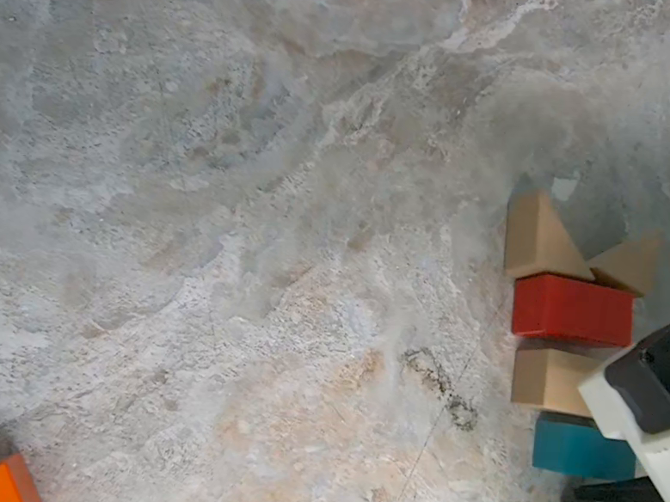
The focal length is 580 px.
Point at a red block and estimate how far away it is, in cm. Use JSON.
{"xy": [572, 310], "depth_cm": 30.8}
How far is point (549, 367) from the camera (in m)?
0.300
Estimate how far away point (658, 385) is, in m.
0.234
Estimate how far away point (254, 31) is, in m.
0.290
